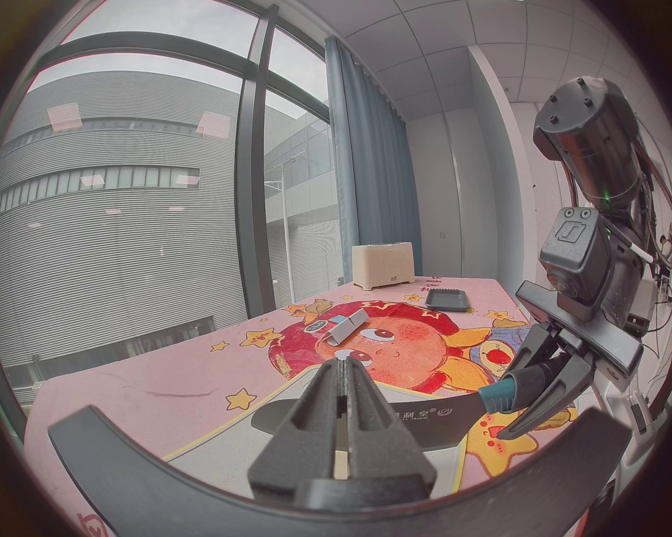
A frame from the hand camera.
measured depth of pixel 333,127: 41.5 inches.
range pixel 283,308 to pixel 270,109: 46.9 inches.
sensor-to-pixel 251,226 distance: 28.3 inches.
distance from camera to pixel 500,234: 68.8 inches.
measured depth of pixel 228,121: 27.2 inches.
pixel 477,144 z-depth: 71.6 inches.
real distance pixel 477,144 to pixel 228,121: 115.9 inches.
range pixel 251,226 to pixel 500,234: 103.1 inches.
